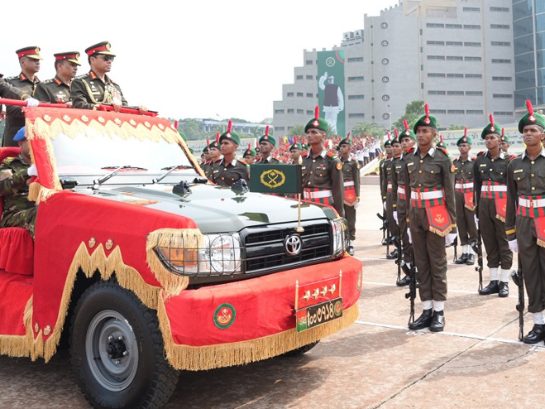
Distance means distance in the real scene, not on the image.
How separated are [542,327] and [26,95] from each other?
590cm

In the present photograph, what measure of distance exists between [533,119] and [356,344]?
2.79 m

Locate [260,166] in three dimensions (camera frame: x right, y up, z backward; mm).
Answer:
(-111, 337, -5310)

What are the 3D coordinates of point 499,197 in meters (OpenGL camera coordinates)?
(3.29, 0.10, -8.91)

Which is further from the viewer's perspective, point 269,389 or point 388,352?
point 388,352

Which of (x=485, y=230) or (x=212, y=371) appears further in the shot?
(x=485, y=230)

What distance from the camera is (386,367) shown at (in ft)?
16.5

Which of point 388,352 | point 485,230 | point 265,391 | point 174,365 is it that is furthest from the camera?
point 485,230

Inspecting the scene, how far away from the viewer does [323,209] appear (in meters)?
4.78

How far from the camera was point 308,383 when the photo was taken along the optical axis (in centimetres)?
463

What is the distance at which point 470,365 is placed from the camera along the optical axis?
5.09m

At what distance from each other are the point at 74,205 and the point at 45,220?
35 centimetres

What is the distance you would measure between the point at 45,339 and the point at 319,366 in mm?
2225

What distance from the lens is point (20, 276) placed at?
482cm

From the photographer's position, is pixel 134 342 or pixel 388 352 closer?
pixel 134 342

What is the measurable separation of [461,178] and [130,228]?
8916mm

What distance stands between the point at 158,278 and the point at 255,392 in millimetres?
1368

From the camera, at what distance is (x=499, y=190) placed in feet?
29.7

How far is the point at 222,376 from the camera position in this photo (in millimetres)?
4828

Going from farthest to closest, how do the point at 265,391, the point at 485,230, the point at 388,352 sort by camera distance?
1. the point at 485,230
2. the point at 388,352
3. the point at 265,391

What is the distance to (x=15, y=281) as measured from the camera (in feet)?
15.6

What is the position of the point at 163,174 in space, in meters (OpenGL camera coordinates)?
(-0.95, 0.26, -5.21)

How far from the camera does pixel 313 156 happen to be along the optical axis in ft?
31.7
